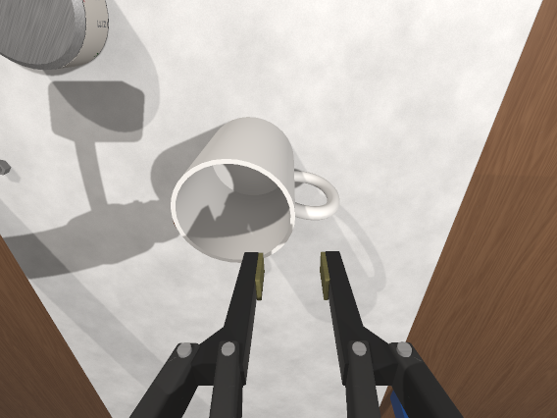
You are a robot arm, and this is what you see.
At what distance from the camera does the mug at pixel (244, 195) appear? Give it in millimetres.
275

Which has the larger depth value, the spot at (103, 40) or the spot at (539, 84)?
spot at (539, 84)

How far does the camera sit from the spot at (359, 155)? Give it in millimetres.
254

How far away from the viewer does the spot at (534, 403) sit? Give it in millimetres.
1914

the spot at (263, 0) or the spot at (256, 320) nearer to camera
spot at (263, 0)

